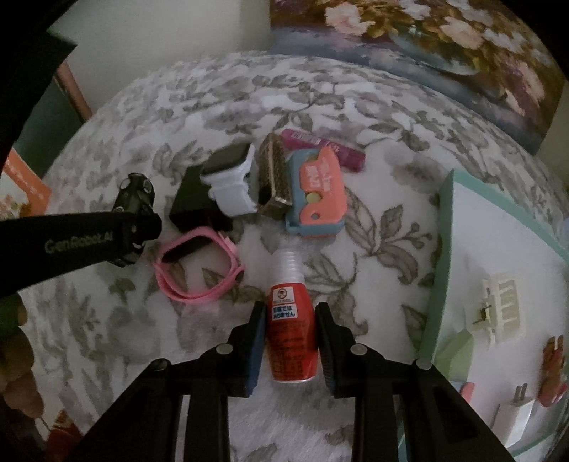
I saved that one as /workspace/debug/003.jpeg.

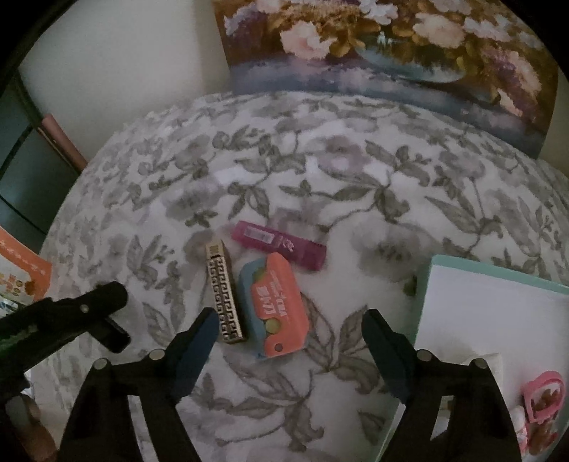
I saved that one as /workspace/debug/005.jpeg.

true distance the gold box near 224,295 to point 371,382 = 4.8 in
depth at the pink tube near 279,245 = 6.7 in
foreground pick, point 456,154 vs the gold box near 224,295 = The gold box near 224,295
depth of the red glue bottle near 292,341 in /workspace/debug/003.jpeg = 4.1 in
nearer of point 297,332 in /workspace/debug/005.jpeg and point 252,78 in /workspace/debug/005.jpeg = Point 297,332 in /workspace/debug/005.jpeg
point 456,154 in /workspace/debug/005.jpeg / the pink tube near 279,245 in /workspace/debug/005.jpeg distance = 9.6 in
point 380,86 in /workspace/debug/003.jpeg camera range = 9.3 in
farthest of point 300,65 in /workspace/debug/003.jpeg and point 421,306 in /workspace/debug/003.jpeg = Point 300,65 in /workspace/debug/003.jpeg
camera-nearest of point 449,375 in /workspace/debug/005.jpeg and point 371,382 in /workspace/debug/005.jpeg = Point 449,375 in /workspace/debug/005.jpeg
